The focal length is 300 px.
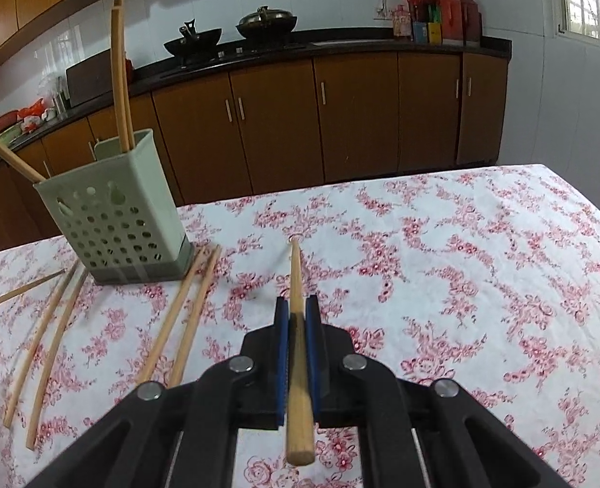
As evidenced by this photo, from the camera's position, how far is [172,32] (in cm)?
135.1

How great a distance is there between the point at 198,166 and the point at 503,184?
1335 millimetres

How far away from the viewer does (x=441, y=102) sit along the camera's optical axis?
1.308 metres

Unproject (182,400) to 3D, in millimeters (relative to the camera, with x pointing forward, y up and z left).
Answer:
(66, -41, 31)

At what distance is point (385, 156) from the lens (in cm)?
148.8

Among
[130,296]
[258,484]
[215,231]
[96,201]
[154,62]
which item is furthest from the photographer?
[154,62]

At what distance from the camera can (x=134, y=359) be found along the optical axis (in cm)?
21.3

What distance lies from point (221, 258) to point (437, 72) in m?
1.475

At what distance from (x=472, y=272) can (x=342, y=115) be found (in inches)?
49.16

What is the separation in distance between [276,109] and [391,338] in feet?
4.162

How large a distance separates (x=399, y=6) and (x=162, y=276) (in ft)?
6.601

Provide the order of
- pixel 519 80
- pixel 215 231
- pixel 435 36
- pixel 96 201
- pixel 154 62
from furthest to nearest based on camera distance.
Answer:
pixel 154 62
pixel 435 36
pixel 519 80
pixel 215 231
pixel 96 201

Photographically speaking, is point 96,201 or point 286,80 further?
point 286,80

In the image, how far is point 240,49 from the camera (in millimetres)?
1219

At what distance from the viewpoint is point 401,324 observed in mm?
221

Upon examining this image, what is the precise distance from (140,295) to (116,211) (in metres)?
0.094

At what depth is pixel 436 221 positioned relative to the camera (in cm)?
31.8

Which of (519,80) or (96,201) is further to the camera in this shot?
(519,80)

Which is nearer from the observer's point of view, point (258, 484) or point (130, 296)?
point (258, 484)

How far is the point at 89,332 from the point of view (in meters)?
0.235

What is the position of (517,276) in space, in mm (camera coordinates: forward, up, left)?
(235, -34, -215)

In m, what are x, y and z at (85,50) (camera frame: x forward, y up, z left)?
(1.268, 1.273, 1.432)

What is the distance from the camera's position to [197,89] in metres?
1.146
